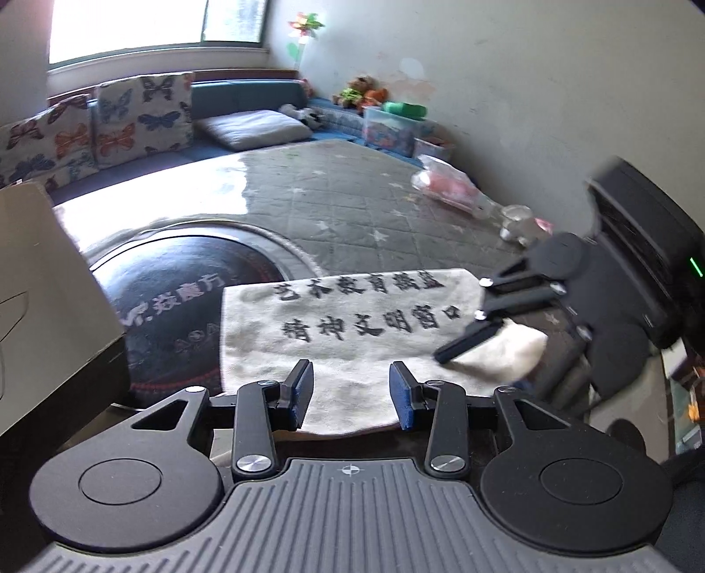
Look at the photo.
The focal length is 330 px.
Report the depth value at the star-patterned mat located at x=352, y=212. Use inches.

17.4 inches.

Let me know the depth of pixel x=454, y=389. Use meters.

0.100 meters.

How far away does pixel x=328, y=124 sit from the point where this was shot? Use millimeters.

2054 millimeters.

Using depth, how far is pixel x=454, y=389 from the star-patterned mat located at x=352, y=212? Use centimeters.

37.0 centimeters.

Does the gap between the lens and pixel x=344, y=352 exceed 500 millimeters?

No.

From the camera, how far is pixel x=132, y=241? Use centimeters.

31.4 centimeters.

